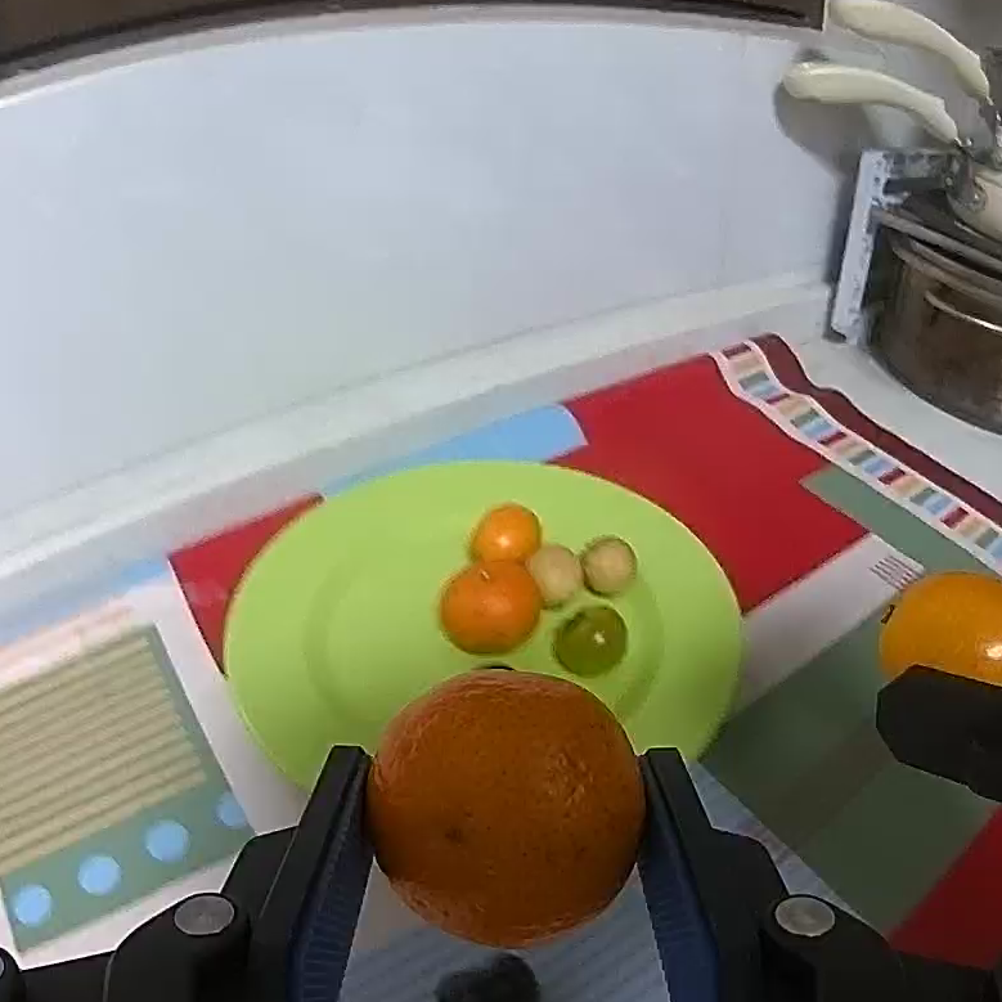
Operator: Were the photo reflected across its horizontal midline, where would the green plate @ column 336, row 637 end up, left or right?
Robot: left
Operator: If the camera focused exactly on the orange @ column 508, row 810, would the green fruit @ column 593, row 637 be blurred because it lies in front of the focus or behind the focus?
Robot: behind the focus
